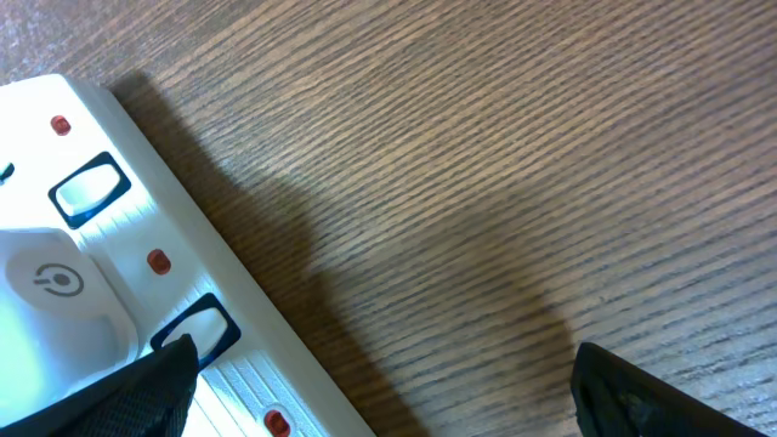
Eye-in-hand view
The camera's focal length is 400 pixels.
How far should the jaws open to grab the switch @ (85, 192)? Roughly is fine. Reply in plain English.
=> My estimate is 11 millimetres.
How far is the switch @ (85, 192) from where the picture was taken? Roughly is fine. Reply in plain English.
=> It's about 114 millimetres away.
